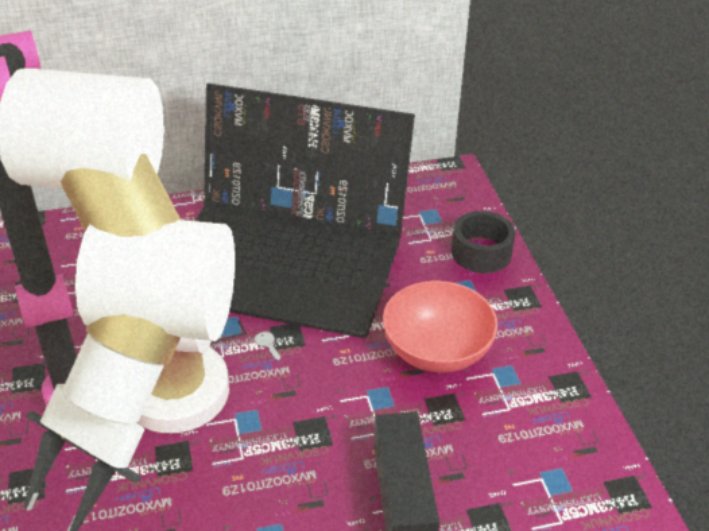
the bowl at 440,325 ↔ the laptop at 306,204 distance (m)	0.3
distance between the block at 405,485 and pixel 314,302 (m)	0.4
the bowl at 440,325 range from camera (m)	1.4
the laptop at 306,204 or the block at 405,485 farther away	laptop
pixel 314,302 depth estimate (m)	1.4
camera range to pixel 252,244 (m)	1.5
